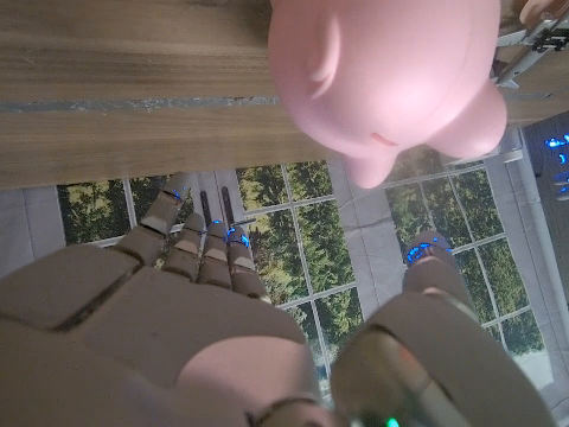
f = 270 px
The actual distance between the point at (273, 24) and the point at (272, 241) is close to 45.5 cm.
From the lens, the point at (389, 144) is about 15.6 cm away.
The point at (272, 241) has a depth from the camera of 58.4 cm.
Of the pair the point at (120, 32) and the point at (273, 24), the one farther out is the point at (120, 32).
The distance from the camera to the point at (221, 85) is 27.6 cm.
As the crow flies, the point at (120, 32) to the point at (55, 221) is 40.2 cm.
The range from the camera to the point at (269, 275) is 57.2 cm.
